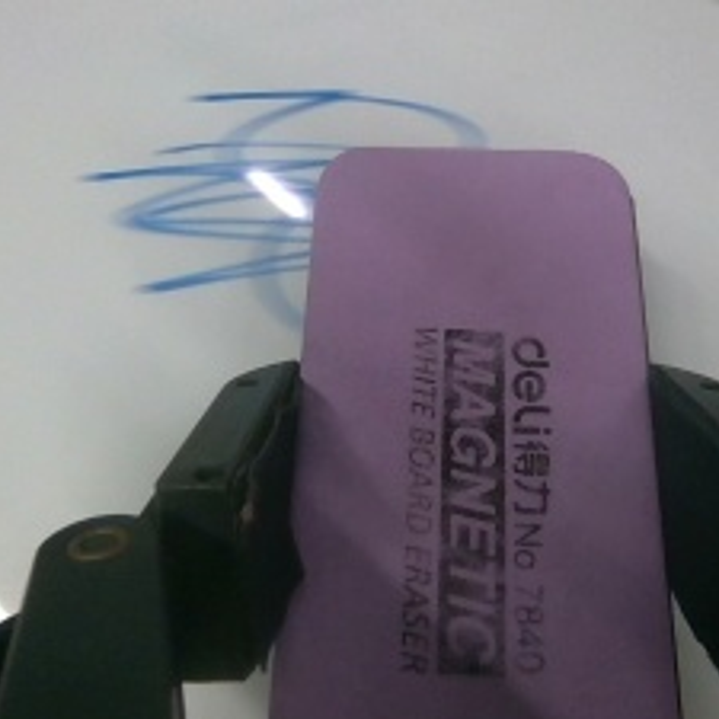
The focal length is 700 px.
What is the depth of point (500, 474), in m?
0.08
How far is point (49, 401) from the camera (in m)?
0.13
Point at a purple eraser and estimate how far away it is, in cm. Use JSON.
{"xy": [474, 650], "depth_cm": 7.7}
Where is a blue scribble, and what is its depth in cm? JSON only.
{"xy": [206, 206], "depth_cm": 14.1}
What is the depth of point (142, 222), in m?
0.14
